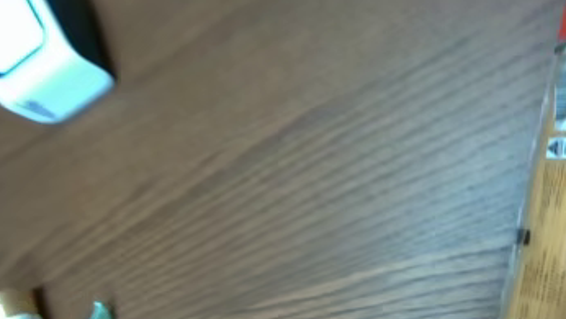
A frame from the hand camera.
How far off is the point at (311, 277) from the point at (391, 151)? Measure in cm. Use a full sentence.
The actual distance between the point at (391, 151) and the point at (311, 277) is close to 10.2 cm.
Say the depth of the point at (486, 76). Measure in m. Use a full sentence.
In camera coordinates, the point at (486, 76) has a depth of 0.337 m.
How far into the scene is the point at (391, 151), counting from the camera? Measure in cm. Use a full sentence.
Seen from the camera, the point at (391, 151) lies at a depth of 35.5 cm.
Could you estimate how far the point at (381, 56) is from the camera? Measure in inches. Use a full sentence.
From the viewpoint of this photo, the point at (381, 56) is 14.5 in away.
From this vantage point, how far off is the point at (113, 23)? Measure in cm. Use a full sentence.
The depth of the point at (113, 23) is 48.1 cm.
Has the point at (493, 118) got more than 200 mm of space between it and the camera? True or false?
True
